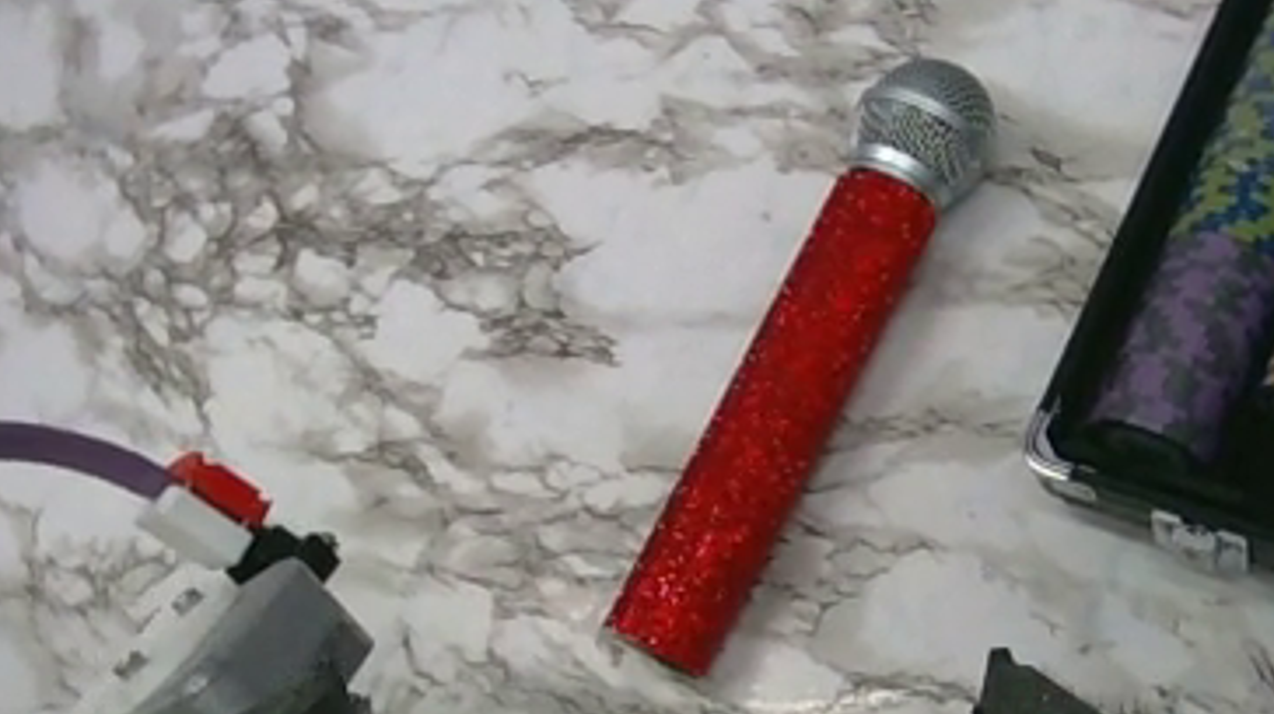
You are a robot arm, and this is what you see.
Does the red cylinder have a width larger than 0.02 m?
A: No
B: Yes
B: Yes
Give me the width of the silver cap, please.
A: 0.02 m
B: 0.03 m
C: 0.01 m
D: 0.05 m
D: 0.05 m
Can u tell how long the red cylinder is
A: 0.18 m
B: 0.37 m
A: 0.18 m
